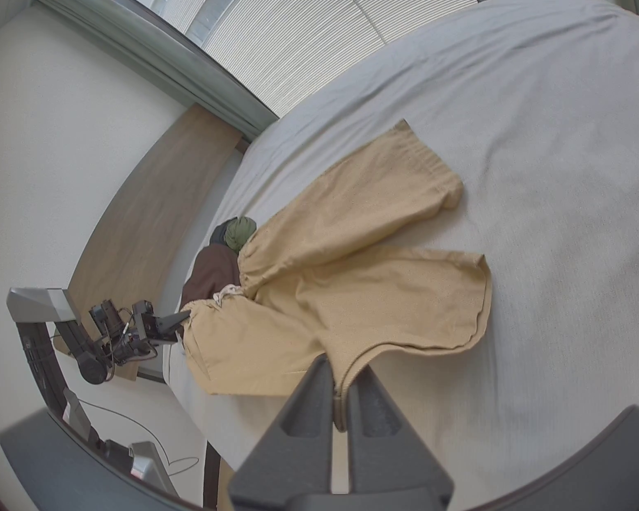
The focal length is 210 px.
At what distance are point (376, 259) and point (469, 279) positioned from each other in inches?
4.53

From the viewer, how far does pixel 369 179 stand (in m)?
0.317

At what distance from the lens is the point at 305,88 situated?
104.8 centimetres

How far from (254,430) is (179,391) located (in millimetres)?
461

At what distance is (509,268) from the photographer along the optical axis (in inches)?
5.92

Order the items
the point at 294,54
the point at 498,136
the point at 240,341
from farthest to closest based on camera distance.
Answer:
the point at 294,54 → the point at 240,341 → the point at 498,136

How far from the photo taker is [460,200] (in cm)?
21.1

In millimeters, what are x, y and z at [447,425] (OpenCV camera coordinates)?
(107, 151, 137)

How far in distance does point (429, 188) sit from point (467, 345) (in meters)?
0.180

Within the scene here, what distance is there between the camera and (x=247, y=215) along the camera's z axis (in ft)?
2.235

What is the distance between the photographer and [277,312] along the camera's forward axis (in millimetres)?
325

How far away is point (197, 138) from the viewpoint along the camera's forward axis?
1.074 metres

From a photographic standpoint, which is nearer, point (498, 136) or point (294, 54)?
point (498, 136)

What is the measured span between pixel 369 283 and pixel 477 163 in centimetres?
20.4

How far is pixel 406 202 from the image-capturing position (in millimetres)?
243

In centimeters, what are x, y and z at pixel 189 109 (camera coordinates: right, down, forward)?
(-83.2, -88.7, 104.3)

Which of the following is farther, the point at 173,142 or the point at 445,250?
the point at 173,142

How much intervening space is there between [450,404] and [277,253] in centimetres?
36.2

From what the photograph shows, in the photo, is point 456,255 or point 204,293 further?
point 204,293

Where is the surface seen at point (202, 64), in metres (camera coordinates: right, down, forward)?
(-0.685, -1.050, 0.845)

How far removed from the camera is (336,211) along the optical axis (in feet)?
1.069

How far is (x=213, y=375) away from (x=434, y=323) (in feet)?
0.911

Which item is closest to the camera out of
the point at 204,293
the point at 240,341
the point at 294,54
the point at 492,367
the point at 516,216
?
the point at 492,367
